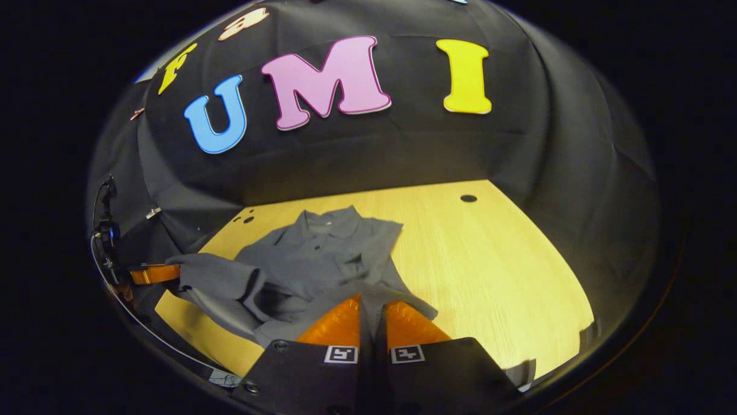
[request] How much deeper does pixel (231, 153) sit in the image than pixel (523, 288), in centimeters? No need to be exact. Number only.
[reply] 37
[request] How far is pixel (464, 144) from where the picture was taken, in centimeters? No need to be exact. Number only.
[reply] 55
[request] does pixel (513, 186) sit further than 26 cm away from the lens
[reply] yes
[request] Depth reading at pixel (322, 220), in centimeters? No need to be exact. Number only.
[reply] 60
[request] Distance of pixel (445, 133) from the lens, in centimeters? No need to be exact. Number only.
[reply] 53
[request] what depth is pixel (326, 142) at
(in centimeters) No need to be exact. Number only.
[reply] 59
[request] Q: distance between pixel (326, 142) and pixel (231, 153), in centimeters? No need to be exact. Number only.
[reply] 40
